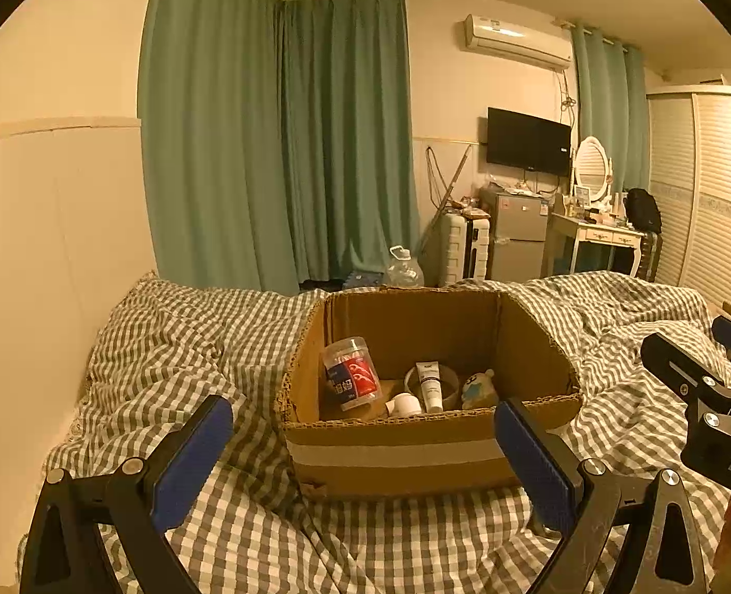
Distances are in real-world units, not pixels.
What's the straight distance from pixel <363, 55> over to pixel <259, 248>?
160.6 cm
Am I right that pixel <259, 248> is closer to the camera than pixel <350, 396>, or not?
no
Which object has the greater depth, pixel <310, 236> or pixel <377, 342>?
pixel <310, 236>
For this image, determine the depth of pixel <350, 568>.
22.2 cm
